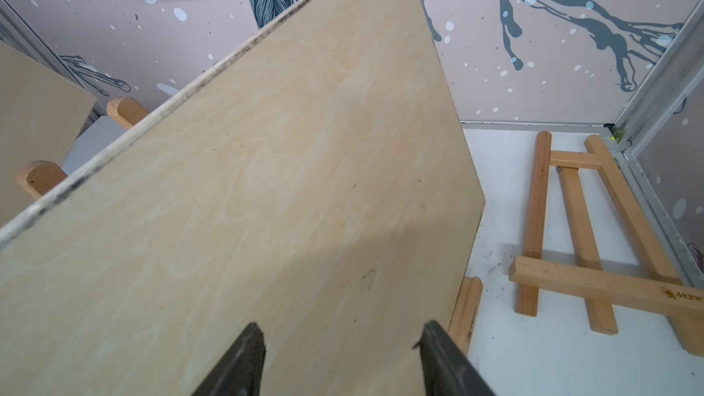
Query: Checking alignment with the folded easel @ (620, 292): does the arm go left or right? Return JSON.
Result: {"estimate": "right"}
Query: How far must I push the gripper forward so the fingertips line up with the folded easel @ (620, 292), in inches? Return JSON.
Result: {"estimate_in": 5.8}
